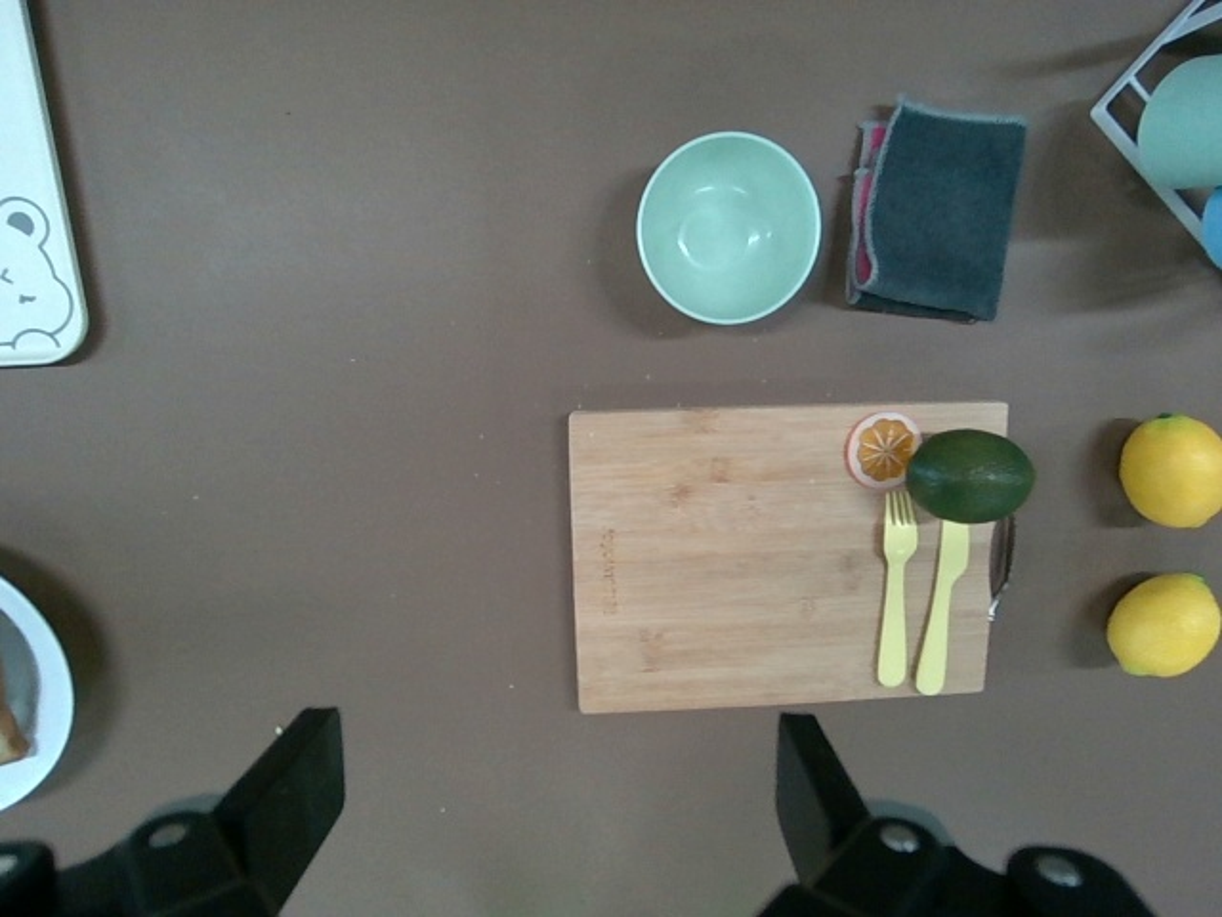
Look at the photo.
Compared with the plate at [35, 663], is the cutting board at [728, 535] on the right or the left in the picture?
Right
Which way, left or right, should the plate at [35, 663] be dragged across the image to reach the blue bowl at [728, 218]?
Right
Given a maximum jaw aperture of 250 mm, is the blue bowl at [728, 218] narrow enough to be grasped between the jaws? Write 1 for yes and 0 for no.
1
In the camera image, is the plate at [35, 663] up or down from the blue bowl at [728, 218]?
Down
In image coordinates, must the blue bowl at [728, 218] move up or down to reach the cutting board at [728, 535]?
Down
